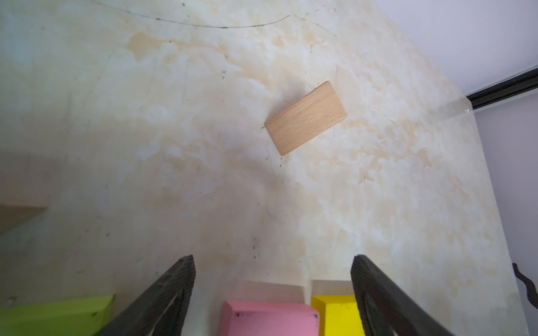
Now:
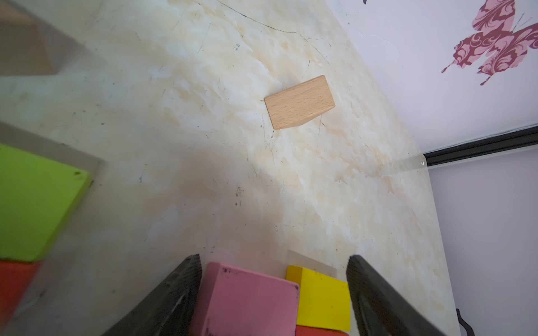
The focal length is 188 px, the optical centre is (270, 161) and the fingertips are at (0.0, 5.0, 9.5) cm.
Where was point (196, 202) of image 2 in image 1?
[214, 272]
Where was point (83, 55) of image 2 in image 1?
[69, 171]
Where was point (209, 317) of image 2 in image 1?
out of view
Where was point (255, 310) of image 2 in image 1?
out of view
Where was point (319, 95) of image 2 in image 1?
[325, 107]
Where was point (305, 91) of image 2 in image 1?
[309, 105]
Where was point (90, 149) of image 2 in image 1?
[103, 265]
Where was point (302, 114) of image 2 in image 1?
[310, 133]
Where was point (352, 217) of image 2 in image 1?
[383, 215]
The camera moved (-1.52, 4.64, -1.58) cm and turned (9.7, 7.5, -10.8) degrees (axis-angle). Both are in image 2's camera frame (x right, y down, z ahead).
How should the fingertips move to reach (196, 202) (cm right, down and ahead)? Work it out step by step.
In image 1: (214, 272)
Lens distortion: small
Corrected for the turn = (214, 272) rotated by (-9.7, -7.5, 10.8) degrees = (149, 311)
Shift in y = 311 - 202 = 109 px
Pixels from centre = 311 - 161 = 150 px
Depth = (focal length × move down - pixels from centre × move ahead) / shift = (188 × 4.64 - 150 × (-1.58)) / 109 = (872.32 - (-237)) / 109 = 1109.32 / 109 = 10.2 cm
Right of the camera = (x - centre x) × depth / focal length = (196 - 270) × 10.2 / 188 = -4.0 cm
Down from the camera = (y - centre y) × depth / focal length = (202 - 161) × 10.2 / 188 = 2.2 cm
From the fingertips = (right, down, depth) - fingertips = (-4.0, 2.2, 10.2) - (0.0, 5.0, 9.5) = (-4.0, -2.8, 0.7) cm
Between the fingers? no
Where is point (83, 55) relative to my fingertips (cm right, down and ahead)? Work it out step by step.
In image 1: (69, 171)
Lens distortion: small
Corrected for the turn = (69, 171) rotated by (-9.7, -7.5, 10.8) degrees = (5, 160)
Shift in y = 160 - 55 = 105 px
Pixels from centre = 160 - 161 = -1 px
Depth = (focal length × move down - pixels from centre × move ahead) / shift = (188 × 4.64 - (-1) × (-1.58)) / 105 = (872.32 - 1.58) / 105 = 870.74 / 105 = 8.3 cm
Right of the camera ≈ -8.3 cm
Down from the camera ≈ -4.4 cm
From the fingertips = (right, down, depth) - fingertips = (-8.3, -4.4, 8.3) - (0.0, 5.0, 9.5) = (-8.3, -9.4, -1.2) cm
Between the fingers? no
